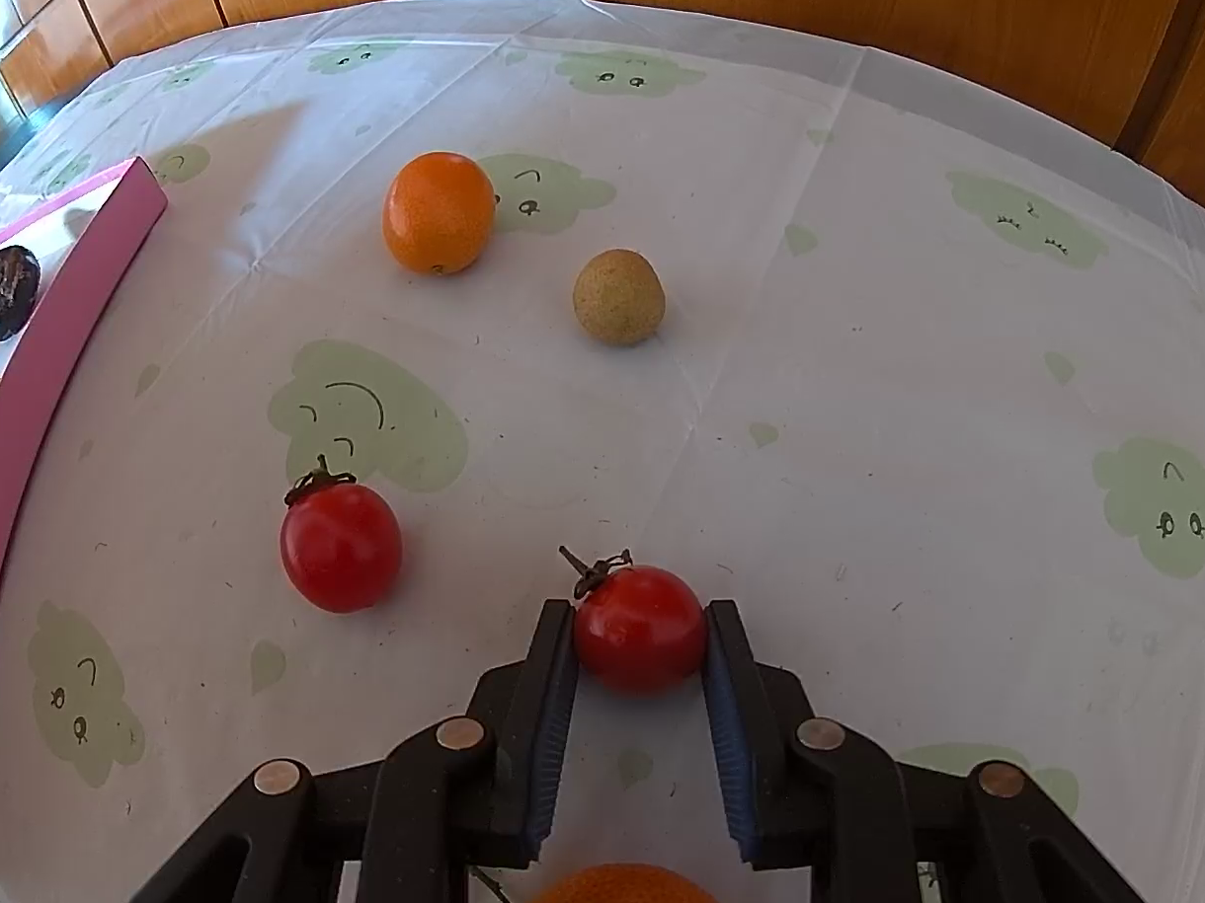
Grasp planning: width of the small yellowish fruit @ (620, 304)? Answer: It's about 2.3 centimeters across.
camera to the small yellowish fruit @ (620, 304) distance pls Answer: That's 14.8 centimeters.
